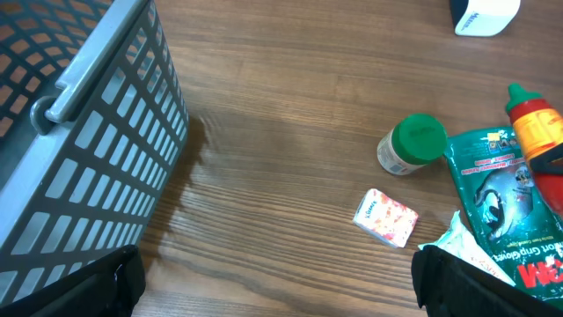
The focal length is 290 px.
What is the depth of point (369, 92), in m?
0.484
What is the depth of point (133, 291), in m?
0.090
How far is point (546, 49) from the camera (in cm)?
52.5
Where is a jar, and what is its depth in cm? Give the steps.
Position in the image: (411, 146)
Opposite edges: (381, 165), (442, 124)
Size in the image = √((442 − 381)² + (165 − 124)²) = 73 px
True size ≈ 10.0 cm
Depth = focal length × true size ÷ size in the image = 290 × 10.0 ÷ 73 = 39.7 cm
